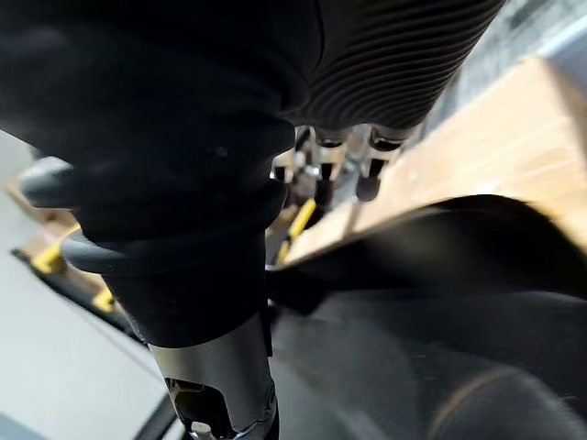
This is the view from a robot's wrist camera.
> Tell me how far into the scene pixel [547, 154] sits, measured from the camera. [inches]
4.7
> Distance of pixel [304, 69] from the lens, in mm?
61
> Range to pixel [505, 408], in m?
0.096
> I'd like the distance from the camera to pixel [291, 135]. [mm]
73
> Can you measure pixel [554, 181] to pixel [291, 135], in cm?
11.1
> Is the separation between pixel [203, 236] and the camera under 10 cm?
yes
